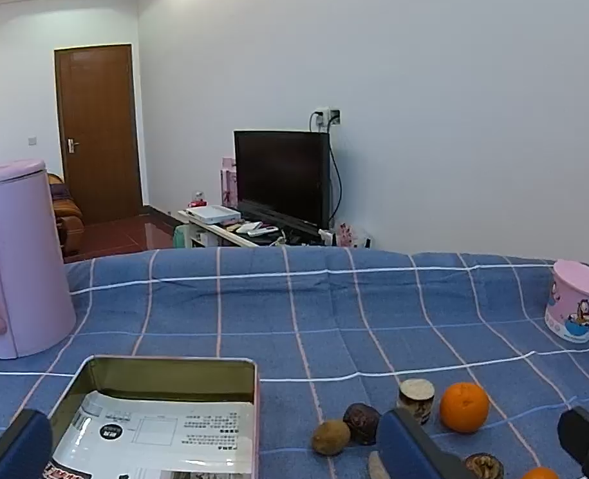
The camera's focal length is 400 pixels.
Check which of point <173, 102> and point <345, 222> is farther from the camera.
A. point <173, 102>
B. point <345, 222>
-> A. point <173, 102>
Judging by depth only, is point <376, 5> nearer to the viewer than point <223, 108>?
A. Yes
B. No
-> A. Yes
What distance separates point <430, 86> from the camera?
A. 1.4 metres
B. 0.9 metres
C. 2.1 metres
-> A. 1.4 metres
